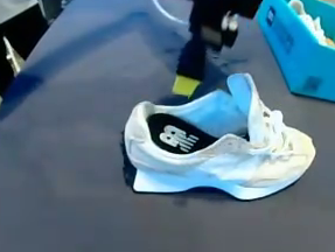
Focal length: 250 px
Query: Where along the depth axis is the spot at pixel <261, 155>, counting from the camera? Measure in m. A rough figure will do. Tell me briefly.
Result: I'd estimate 0.29 metres.
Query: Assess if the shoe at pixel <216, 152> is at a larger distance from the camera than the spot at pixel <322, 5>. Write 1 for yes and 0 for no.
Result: 0
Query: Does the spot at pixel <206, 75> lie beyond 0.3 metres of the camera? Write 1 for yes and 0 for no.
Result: 1
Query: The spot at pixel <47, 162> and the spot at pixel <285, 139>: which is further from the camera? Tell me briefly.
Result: I'd go with the spot at pixel <47, 162>.
